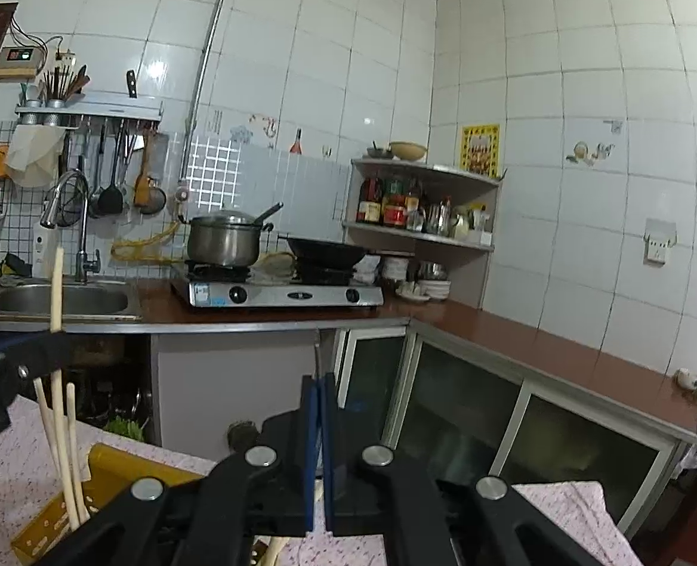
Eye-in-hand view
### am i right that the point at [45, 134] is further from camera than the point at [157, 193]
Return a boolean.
False

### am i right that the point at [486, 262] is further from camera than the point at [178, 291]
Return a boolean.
True

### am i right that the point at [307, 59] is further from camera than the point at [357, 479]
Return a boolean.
True

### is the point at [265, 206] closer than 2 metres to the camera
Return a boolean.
True

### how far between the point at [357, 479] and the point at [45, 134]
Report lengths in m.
1.43 metres.

